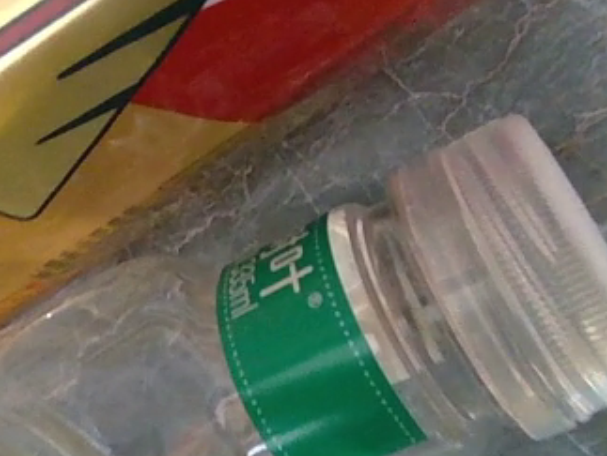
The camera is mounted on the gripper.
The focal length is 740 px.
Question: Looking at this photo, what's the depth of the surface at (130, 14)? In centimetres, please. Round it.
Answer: 8 cm

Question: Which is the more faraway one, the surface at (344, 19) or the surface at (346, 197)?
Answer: the surface at (346, 197)

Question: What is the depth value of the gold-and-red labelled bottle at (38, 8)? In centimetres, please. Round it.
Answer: 8 cm

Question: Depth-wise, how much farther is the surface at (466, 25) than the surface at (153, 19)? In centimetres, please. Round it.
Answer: 5 cm

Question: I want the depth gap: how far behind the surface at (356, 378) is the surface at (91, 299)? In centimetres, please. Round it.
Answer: 5 cm

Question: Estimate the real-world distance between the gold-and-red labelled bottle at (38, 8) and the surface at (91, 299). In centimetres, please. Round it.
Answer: 8 cm

